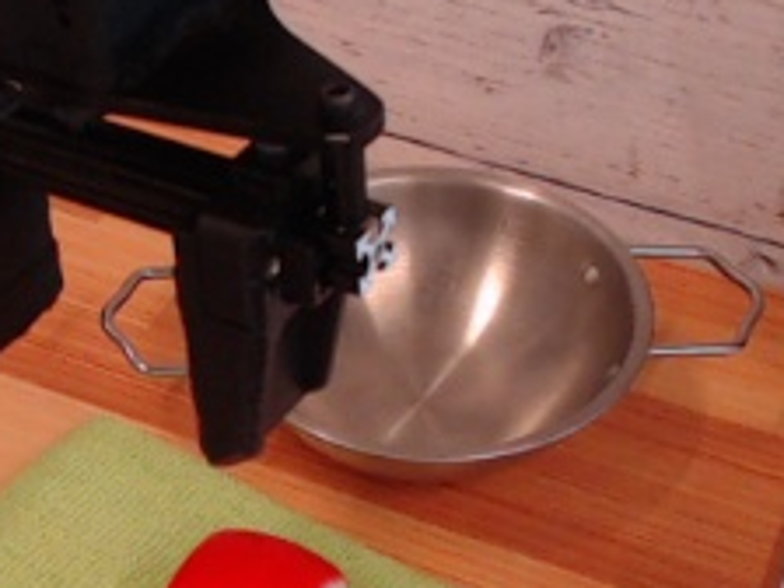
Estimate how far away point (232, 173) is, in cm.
30.5
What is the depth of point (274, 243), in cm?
30.3
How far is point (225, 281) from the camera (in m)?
0.307
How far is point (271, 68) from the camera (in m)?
0.302
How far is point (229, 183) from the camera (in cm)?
30.7
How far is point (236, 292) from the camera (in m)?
0.307
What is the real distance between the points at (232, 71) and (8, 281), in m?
0.077
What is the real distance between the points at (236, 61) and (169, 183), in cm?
2.2
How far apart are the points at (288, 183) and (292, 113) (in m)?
0.011
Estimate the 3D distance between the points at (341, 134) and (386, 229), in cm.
2.3
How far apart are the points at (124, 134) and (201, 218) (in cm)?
2.9
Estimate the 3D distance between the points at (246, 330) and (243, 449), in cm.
2.8
